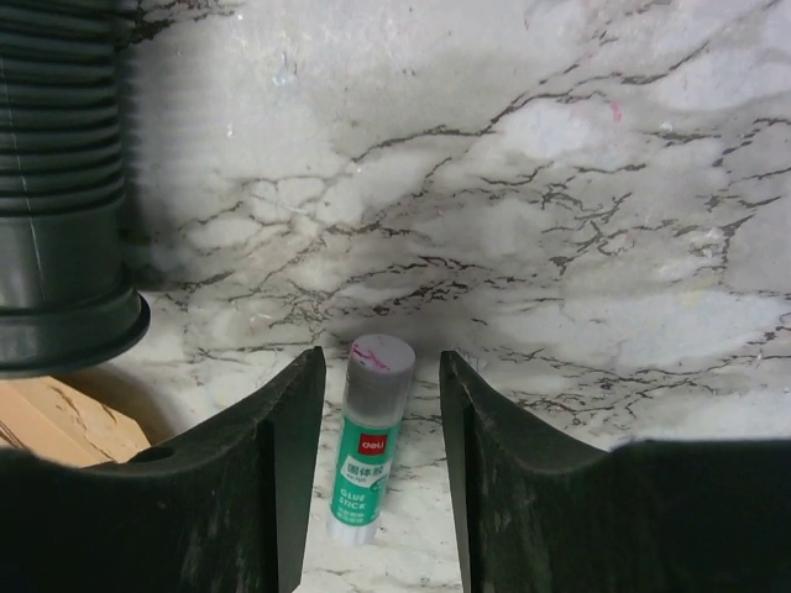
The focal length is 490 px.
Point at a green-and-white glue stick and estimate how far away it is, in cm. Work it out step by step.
Location: (380, 358)
Edge pixels: (341, 435), (395, 445)
Size in the image = sqrt((395 - 341)^2 + (445 - 435)^2) = 55 px
Physical size ≈ 1.7 cm
Depth = focal length * physical size / size in the image = 490 * 1.7 / 55 = 15.1 cm
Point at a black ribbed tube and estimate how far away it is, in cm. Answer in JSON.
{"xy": [72, 311], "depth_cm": 12.3}
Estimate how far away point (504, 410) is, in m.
0.096
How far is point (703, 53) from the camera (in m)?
0.107
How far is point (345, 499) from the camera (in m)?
0.166
